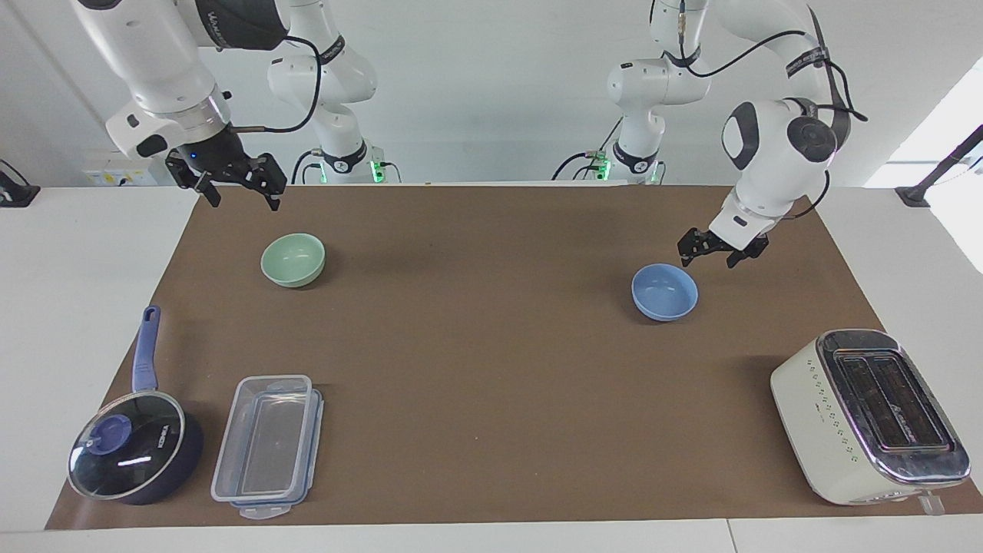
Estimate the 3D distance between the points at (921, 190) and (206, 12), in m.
1.621
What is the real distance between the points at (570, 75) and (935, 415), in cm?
139.7
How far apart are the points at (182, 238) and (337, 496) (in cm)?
73.9
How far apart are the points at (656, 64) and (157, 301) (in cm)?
124.2
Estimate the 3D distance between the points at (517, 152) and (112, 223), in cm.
136.6
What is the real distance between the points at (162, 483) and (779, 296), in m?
1.250
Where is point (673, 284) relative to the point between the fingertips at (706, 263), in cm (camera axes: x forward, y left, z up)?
11.1, 2.1, -4.3
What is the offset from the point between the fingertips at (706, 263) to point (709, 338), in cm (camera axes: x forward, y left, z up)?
6.0, -3.4, -15.5
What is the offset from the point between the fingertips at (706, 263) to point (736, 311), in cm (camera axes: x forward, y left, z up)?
10.4, -11.3, -10.2
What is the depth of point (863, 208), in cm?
124.3
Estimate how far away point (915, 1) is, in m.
1.522
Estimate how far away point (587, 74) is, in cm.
167.9
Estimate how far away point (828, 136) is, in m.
0.639
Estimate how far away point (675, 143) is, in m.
1.943
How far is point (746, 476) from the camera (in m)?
0.835
